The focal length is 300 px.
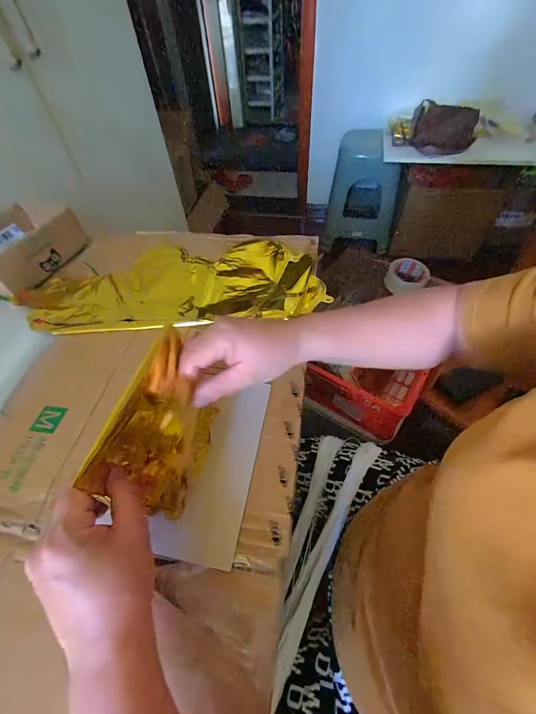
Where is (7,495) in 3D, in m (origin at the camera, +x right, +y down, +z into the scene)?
(-0.268, 0.143, 0.309)

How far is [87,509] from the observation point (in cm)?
20.3

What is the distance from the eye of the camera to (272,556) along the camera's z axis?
272mm

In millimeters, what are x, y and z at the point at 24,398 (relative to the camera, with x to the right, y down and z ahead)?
(-312, 53, 385)

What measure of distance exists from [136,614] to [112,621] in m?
0.01

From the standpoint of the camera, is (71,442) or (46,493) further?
(71,442)

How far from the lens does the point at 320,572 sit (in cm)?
43.0

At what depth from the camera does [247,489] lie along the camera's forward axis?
0.30 m

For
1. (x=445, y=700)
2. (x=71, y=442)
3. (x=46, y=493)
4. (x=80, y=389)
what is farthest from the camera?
(x=80, y=389)

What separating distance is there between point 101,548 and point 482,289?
0.38 meters

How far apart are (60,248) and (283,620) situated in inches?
27.27

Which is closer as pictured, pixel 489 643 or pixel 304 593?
pixel 489 643

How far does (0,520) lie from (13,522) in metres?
0.01

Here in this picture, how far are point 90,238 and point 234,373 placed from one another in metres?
0.49

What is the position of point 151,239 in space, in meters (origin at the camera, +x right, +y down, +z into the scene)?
(-0.228, -0.231, 0.594)

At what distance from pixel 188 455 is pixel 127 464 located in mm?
51

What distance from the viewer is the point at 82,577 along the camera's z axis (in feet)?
0.59

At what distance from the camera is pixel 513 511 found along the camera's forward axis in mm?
164

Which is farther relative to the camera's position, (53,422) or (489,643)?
(53,422)

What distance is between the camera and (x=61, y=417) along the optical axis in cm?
36.1

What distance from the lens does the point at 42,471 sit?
1.062 ft

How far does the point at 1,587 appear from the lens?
260 mm

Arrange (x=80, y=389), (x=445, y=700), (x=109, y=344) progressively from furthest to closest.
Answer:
(x=109, y=344) → (x=80, y=389) → (x=445, y=700)
